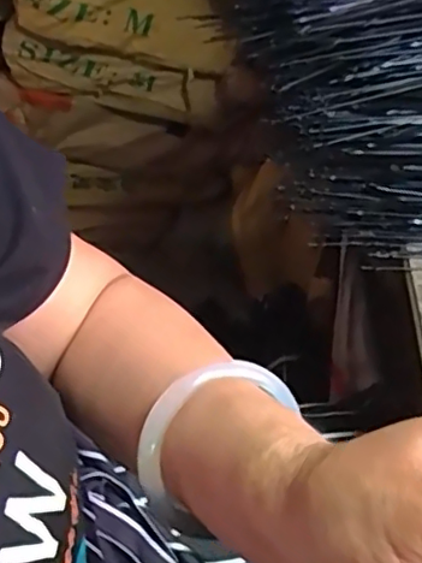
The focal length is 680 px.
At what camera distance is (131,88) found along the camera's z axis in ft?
4.258

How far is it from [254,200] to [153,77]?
0.995 ft

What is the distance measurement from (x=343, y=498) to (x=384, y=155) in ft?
1.179

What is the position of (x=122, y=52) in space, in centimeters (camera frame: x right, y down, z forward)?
(-16.5, -42.6, 122.4)

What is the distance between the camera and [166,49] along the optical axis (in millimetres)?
1194

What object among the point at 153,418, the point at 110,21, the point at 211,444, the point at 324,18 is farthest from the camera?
the point at 110,21

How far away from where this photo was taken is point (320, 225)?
19.07 inches

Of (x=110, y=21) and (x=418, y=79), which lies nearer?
(x=418, y=79)

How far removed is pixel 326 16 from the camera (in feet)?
1.782

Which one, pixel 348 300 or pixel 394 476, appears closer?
pixel 394 476

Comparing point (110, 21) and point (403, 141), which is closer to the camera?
point (403, 141)

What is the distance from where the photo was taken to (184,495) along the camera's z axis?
26.0 centimetres

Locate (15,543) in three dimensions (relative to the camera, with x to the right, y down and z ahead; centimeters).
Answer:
(-6.8, 9.0, 23.9)

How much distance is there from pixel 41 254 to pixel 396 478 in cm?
17.2

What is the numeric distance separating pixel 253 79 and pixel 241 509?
1.049 metres

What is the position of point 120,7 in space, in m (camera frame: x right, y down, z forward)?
(-0.160, -0.486, 1.162)

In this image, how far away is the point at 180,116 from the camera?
52.27 inches

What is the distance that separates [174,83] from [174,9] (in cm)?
16.4

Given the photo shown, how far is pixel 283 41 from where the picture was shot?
564 mm

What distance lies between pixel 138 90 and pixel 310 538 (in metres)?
1.209

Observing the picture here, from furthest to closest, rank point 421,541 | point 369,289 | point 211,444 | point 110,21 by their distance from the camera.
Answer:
point 110,21, point 369,289, point 211,444, point 421,541

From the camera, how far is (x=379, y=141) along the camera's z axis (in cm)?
49.6

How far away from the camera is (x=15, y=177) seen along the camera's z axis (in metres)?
0.277
